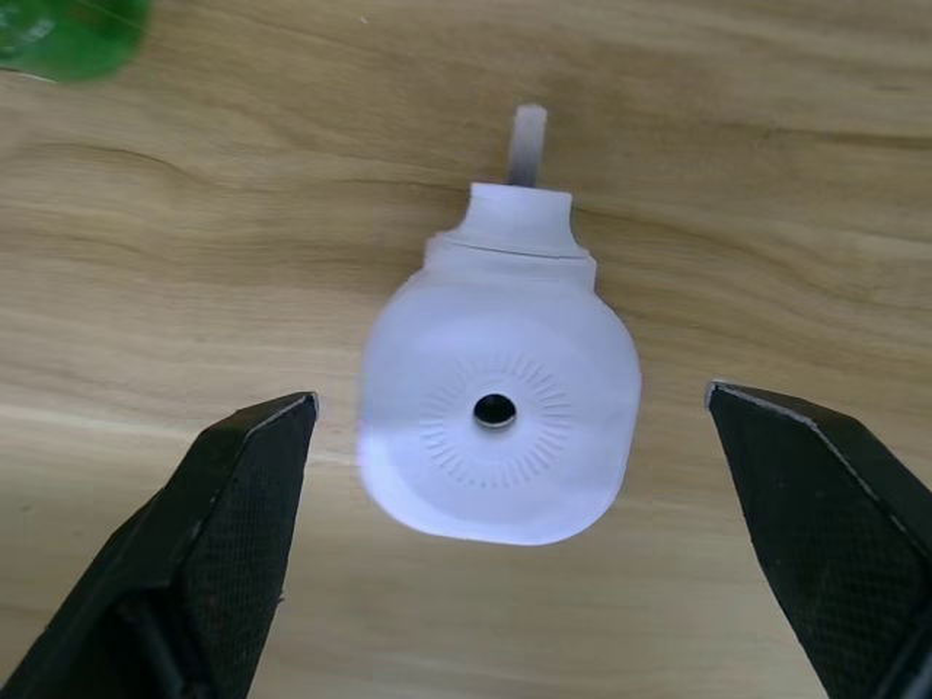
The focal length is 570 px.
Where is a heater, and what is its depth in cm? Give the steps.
Location: (498, 415)
Opposite edges: (380, 315), (627, 331)
Size in the image = √((627 − 380)² + (331 − 315)²) = 248 px
True size ≈ 4.8 cm
Distance from the camera = focal length × true size / size in the image = 570 × 4.8 / 248 = 11.0 cm
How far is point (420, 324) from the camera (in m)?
0.106
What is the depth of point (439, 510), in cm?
11.1
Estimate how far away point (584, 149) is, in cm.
14.2
